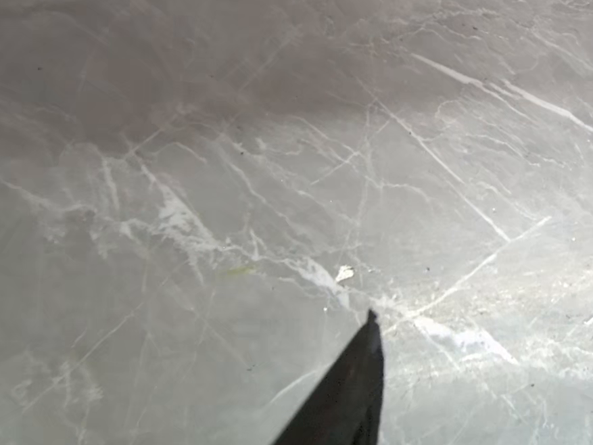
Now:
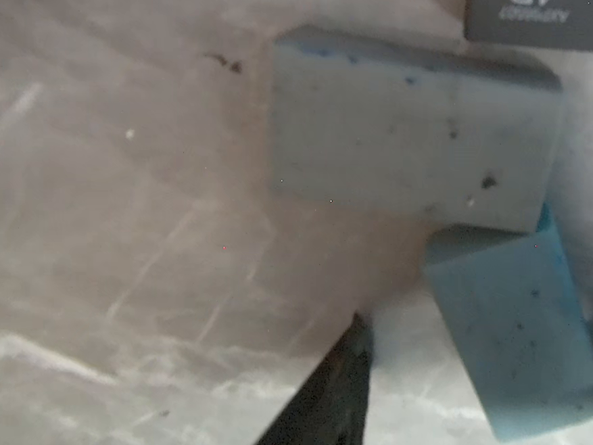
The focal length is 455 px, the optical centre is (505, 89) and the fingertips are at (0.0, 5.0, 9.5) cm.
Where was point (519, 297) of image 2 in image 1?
out of view
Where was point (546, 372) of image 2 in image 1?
out of view
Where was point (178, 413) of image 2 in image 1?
[538, 386]
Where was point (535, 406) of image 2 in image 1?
out of view
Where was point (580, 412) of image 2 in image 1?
out of view
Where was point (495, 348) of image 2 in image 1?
out of view
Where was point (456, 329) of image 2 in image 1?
out of view
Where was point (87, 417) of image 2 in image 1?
[495, 384]
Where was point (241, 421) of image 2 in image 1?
[565, 394]
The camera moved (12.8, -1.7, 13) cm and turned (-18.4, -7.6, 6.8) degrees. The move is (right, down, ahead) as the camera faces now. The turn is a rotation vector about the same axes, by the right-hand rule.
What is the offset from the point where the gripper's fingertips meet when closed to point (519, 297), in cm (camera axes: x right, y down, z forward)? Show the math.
Match in image 1: out of view, so can't triangulate
Estimated depth ≈ 8.2 cm
Right of the camera ≈ 0.3 cm
Down from the camera ≈ 3.5 cm
From the fingertips = (right, down, depth) - fingertips = (0.3, 3.5, 8.2) - (0.0, 5.0, 9.5) = (0.3, -1.5, -1.3) cm
Is that point where the fingertips would close? no
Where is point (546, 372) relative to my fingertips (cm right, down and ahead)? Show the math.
Match in image 1: out of view, so can't triangulate
Estimated depth ≈ 8.8 cm
Right of the camera ≈ 0.8 cm
Down from the camera ≈ 5.1 cm
From the fingertips = (right, down, depth) - fingertips = (0.8, 5.1, 8.8) - (0.0, 5.0, 9.5) = (0.8, 0.1, -0.7) cm
Is that point where the fingertips would close? yes
